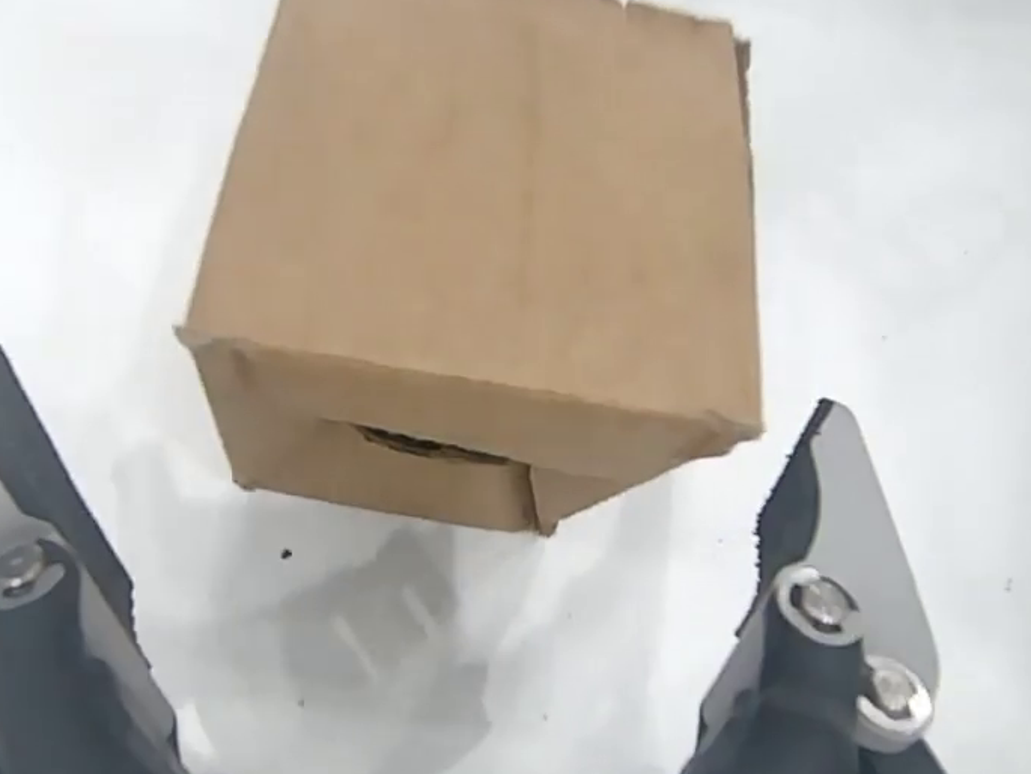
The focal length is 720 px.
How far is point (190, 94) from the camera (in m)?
0.198
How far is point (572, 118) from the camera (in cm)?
11.0
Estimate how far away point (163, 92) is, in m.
0.197
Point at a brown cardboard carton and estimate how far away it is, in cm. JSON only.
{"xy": [476, 291], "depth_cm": 9.5}
